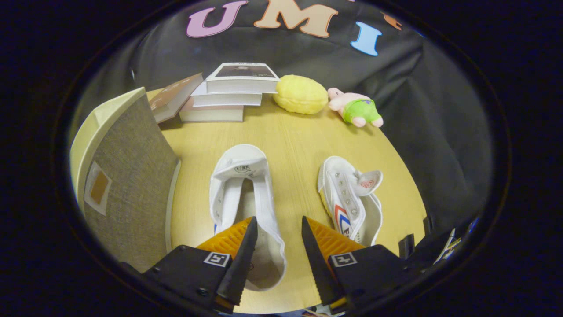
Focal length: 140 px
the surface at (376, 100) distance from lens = 724 millimetres
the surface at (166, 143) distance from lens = 174 millimetres
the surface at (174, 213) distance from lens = 164 millimetres
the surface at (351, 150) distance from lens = 351 millimetres
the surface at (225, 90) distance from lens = 258 millimetres
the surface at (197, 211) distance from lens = 179 millimetres
